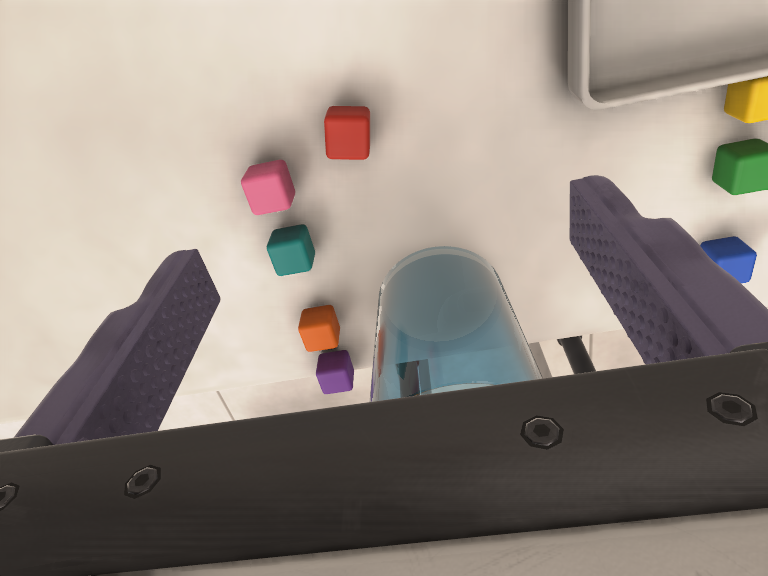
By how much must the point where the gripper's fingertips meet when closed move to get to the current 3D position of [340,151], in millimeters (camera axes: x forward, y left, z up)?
(96, 21, 54)

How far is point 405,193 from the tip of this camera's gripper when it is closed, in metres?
0.139

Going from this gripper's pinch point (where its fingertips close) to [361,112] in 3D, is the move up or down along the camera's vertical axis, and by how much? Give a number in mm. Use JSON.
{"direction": "up", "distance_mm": 73}

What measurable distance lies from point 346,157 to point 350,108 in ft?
0.081

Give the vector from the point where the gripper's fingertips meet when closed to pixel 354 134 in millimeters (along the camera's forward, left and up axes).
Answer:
(91, 14, 61)

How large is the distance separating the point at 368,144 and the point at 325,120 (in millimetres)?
24

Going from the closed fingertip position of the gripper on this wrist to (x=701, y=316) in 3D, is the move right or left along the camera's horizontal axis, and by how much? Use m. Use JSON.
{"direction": "right", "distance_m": 0.055}

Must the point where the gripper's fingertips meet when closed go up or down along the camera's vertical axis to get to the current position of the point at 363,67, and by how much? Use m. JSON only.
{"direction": "up", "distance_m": 0.095}

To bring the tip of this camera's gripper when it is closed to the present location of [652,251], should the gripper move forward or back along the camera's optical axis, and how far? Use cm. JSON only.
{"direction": "back", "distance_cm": 4.9}

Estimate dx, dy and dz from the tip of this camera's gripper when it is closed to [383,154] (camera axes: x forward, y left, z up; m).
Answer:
(0.119, 0.000, 0.059)

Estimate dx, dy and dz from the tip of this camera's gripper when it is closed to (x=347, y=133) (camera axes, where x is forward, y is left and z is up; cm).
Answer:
(9.1, 1.7, 6.2)

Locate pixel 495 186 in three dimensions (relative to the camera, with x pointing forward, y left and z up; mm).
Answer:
(282, -63, 57)

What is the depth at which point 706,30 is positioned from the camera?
234 mm

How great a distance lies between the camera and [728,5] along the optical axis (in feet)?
0.748

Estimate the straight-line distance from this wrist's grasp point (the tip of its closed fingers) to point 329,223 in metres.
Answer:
0.148

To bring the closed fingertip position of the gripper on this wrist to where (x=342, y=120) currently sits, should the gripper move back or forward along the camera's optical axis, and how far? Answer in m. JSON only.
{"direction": "forward", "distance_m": 0.088}

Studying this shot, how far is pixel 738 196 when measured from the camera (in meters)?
0.285

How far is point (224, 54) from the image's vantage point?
24.3 centimetres

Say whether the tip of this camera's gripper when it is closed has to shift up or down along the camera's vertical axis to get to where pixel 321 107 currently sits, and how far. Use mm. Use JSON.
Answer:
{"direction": "up", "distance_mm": 80}

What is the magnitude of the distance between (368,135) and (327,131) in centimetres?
2.0
